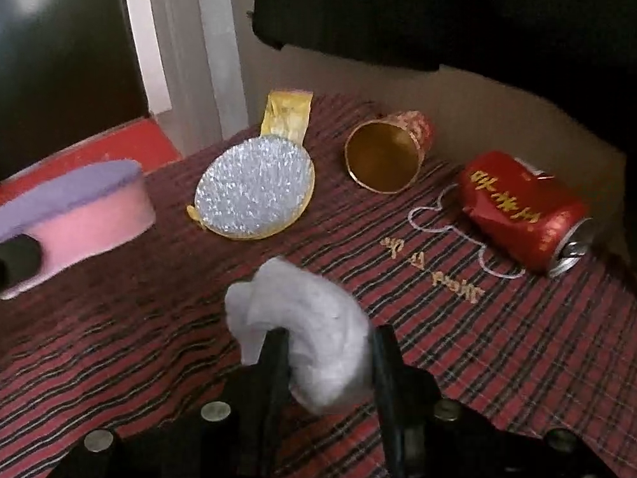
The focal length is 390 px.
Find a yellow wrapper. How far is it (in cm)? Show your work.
Pixel: (288, 112)
Edges: (264, 110), (309, 120)
Apparent span = sqrt((309 - 264)**2 + (120 - 110)**2) = 46 px
True span ~ 4.5 cm
Distance from the camera = focal length * true span / apparent span = 390 * 4.5 / 46 = 38.2 cm
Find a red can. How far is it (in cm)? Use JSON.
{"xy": [524, 211], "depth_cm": 24.2}
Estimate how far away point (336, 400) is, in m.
0.105
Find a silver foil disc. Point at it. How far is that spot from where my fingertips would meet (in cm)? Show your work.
Where the fingertips would meet: pixel (332, 341), depth ~ 12.9 cm
Silver foil disc: pixel (256, 186), depth ~ 31.8 cm
Forward = object depth - fingertip depth = 31.8 - 12.9 = 18.9 cm
Right of the fingertips ~ -6.1 cm
Down from the fingertips ~ -7.6 cm
Total distance = sqrt(forward**2 + right**2 + down**2) = sqrt(18.9**2 + (-6.1)**2 + (-7.6)**2) = 21.3 cm
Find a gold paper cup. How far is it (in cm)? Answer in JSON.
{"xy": [387, 154], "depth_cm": 32.8}
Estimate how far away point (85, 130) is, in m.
1.782
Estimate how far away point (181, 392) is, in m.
0.199
